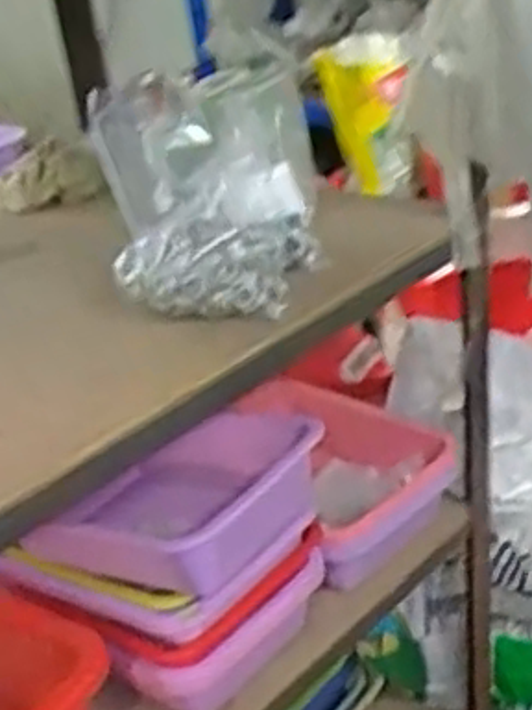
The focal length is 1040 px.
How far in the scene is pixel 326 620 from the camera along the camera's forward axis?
3.614ft

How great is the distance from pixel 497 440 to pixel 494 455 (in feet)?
0.067

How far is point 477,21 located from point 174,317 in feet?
1.279

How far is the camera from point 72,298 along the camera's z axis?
1.055 metres

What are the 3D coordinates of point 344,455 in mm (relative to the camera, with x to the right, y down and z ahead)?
(97, 124, 1281)

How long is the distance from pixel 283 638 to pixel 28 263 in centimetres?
46.7

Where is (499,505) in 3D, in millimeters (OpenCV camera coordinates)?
(304, 195, 1326)

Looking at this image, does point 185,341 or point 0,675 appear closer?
point 185,341

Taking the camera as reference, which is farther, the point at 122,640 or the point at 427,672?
the point at 427,672

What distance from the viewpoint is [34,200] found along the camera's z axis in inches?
49.62

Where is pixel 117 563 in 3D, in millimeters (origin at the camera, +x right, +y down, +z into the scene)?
(-134, 188, 941)

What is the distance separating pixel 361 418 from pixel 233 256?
39.2cm

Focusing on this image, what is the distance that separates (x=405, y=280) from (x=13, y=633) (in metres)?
0.518

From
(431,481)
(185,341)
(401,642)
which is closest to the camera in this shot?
(185,341)

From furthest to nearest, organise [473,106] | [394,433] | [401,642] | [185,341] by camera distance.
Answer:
[401,642]
[394,433]
[473,106]
[185,341]

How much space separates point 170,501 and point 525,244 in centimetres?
72.1

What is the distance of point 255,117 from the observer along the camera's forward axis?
39.72 inches

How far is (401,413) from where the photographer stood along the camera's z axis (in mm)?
1294

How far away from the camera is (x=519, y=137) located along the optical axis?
107.2 cm

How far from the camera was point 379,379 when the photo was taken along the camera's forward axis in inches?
60.34

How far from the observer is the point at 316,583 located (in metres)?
1.069

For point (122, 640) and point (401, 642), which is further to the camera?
point (401, 642)

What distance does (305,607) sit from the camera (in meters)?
1.075
